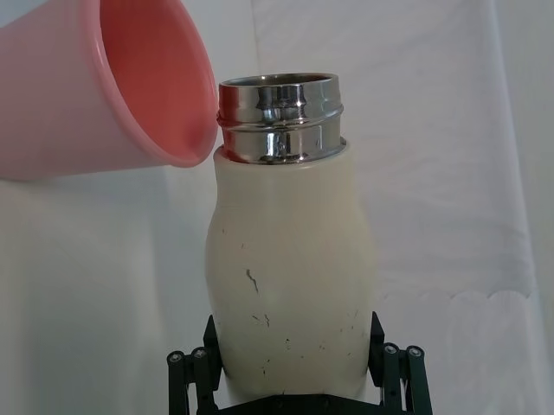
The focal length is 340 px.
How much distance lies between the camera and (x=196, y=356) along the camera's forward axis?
145mm

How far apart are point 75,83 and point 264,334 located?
10.0 centimetres

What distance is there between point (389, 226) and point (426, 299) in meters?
0.098

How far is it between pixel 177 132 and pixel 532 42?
0.508m

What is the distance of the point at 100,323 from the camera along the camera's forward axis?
0.173 m

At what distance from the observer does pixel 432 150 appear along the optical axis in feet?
1.334

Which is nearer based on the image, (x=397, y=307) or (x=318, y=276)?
(x=318, y=276)

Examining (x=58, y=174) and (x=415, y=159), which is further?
(x=415, y=159)

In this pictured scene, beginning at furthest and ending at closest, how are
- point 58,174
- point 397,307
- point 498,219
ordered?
point 397,307, point 498,219, point 58,174

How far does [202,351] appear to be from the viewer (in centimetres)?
14.7

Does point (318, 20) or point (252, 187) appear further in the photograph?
point (318, 20)

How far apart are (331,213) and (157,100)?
3.59 inches

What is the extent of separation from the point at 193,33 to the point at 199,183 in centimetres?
15.9

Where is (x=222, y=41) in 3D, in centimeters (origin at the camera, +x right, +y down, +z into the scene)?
(-6.4, -18.9, 37.4)

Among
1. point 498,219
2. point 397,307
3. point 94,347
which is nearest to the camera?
point 94,347

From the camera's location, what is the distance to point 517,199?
383 millimetres

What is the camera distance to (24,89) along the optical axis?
98mm

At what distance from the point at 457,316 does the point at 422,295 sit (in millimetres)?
44

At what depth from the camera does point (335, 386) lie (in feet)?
0.452

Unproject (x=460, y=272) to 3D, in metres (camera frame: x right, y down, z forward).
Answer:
(0.211, 0.070, 0.397)

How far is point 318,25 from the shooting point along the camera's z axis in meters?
0.449

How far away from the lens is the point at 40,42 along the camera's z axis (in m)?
0.092

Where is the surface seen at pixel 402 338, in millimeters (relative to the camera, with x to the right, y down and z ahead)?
(152, 155, 417)
